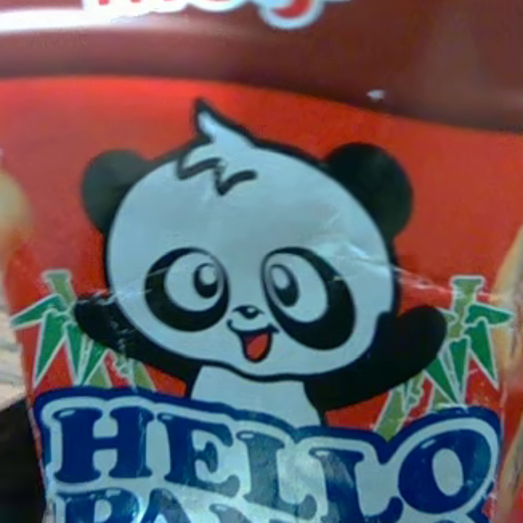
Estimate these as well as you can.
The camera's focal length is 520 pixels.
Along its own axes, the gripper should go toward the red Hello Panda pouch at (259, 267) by 0.3 cm to the left and 4.7 cm up.
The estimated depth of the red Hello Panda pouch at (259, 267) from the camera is 5.1 cm.
